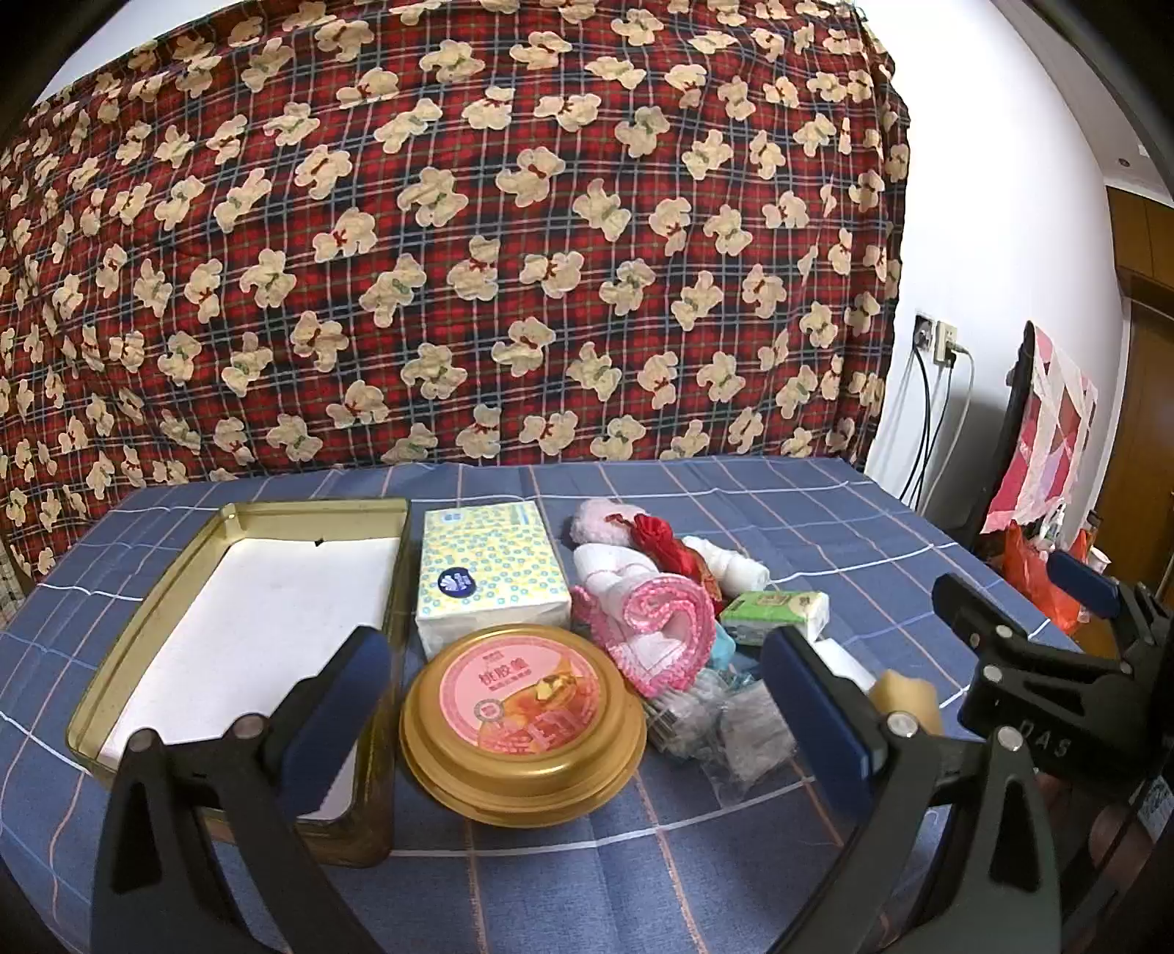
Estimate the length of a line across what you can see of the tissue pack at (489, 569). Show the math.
True size ~ 9.2 cm
Edges: (418, 586), (555, 554)
Apparent size = sqrt((555 - 418)**2 + (586 - 554)**2) = 141 px
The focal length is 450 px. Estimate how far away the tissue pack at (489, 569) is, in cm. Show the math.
Distance = focal length * true size / apparent size = 450 * 9.2 / 141 = 29.4 cm
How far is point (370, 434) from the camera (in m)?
0.512
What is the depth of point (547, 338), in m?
0.513
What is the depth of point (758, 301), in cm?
55.0
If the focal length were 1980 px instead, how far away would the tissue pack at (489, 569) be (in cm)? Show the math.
Distance = focal length * true size / apparent size = 1980 * 9.2 / 141 = 129.2 cm
